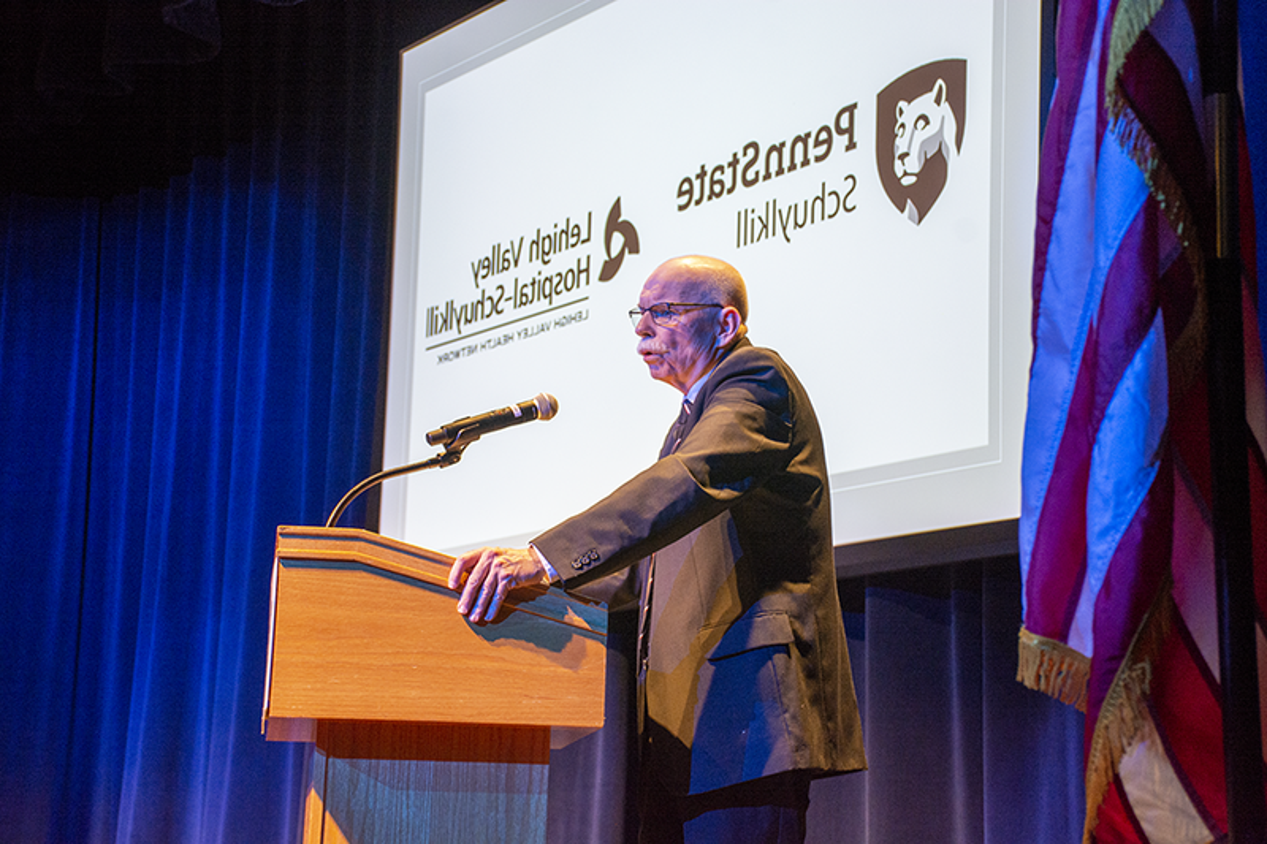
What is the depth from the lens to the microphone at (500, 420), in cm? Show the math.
Edges: (426, 442), (558, 402)
Physical span across the line of sight ≈ 23.1 cm
Apparent span = sqrt((558 - 426)^2 + (442 - 402)^2) = 138 px
Focal length ≈ 3050 px
Distance from the camera = focal length * physical span / apparent span = 3050 * 23.1 / 138 = 510.5 cm
